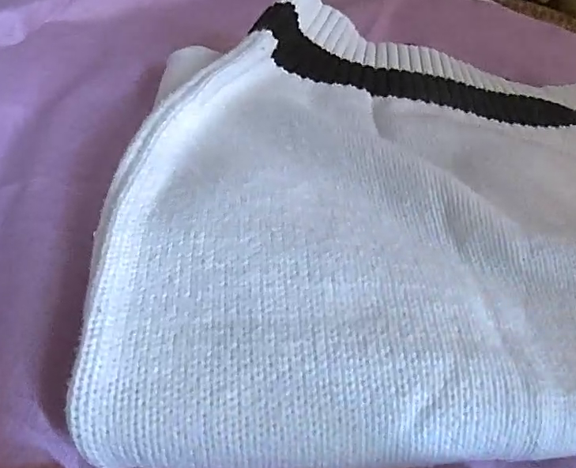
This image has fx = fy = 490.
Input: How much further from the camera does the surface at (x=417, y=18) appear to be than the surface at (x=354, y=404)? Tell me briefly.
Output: Around 242 mm, I think.
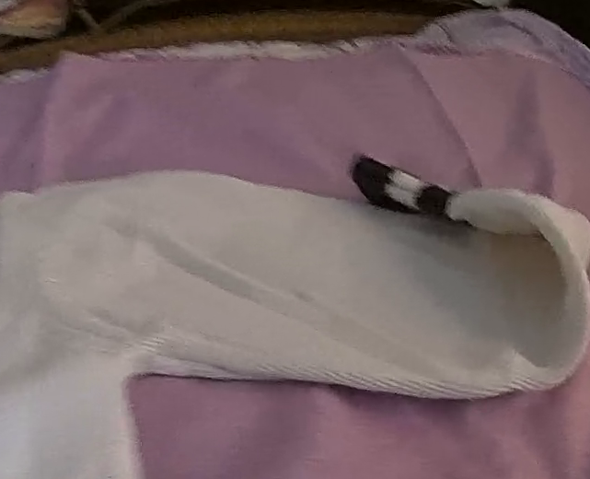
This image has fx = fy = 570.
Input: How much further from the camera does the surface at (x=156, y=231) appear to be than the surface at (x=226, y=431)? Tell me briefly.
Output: Around 86 mm, I think.
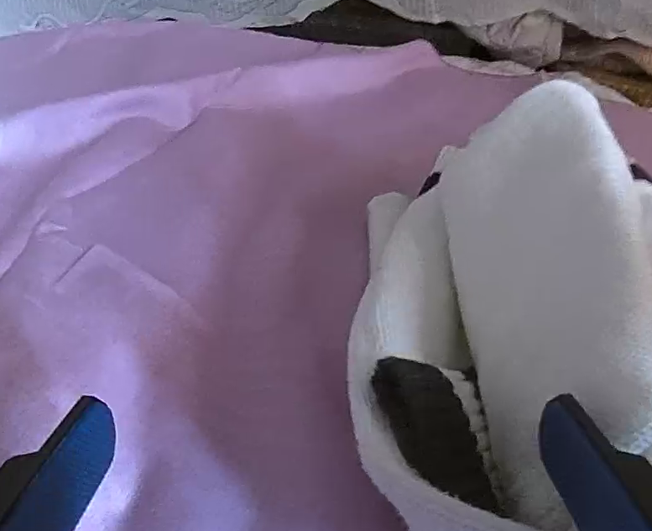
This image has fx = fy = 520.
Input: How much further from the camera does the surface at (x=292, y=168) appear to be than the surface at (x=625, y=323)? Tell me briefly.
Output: Around 203 mm, I think.
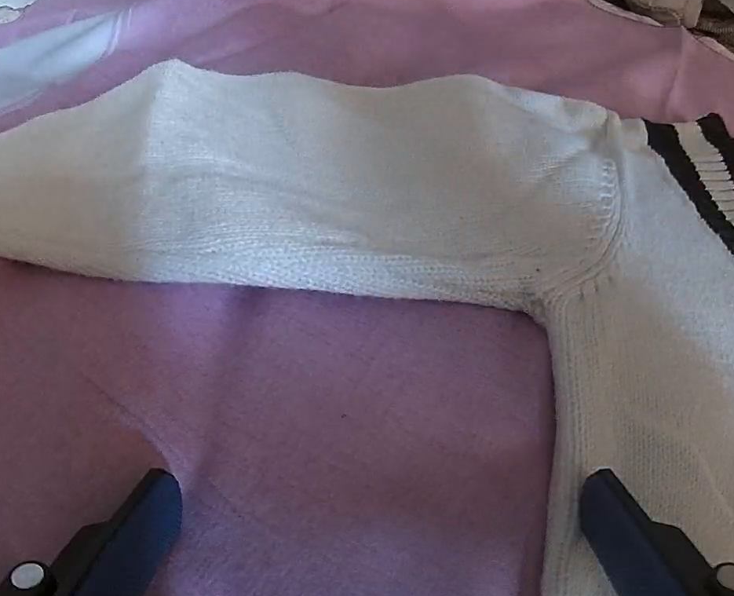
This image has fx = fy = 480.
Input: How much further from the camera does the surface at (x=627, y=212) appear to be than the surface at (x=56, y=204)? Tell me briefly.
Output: Around 26 mm, I think.
